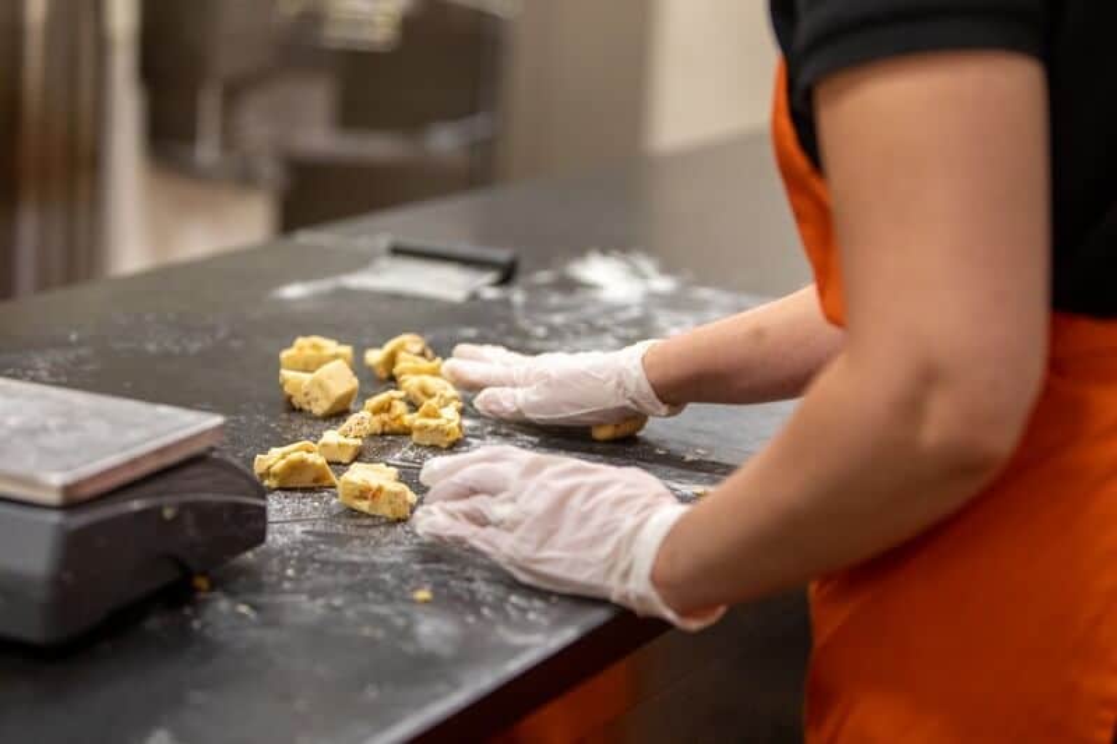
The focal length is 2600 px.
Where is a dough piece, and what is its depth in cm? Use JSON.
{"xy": [293, 468], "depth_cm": 163.0}
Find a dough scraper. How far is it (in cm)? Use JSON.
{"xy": [434, 270], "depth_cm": 239.2}
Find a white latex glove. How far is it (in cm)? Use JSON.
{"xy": [557, 522], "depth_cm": 149.9}
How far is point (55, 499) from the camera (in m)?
1.362
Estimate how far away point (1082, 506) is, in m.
1.442
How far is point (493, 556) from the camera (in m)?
1.522
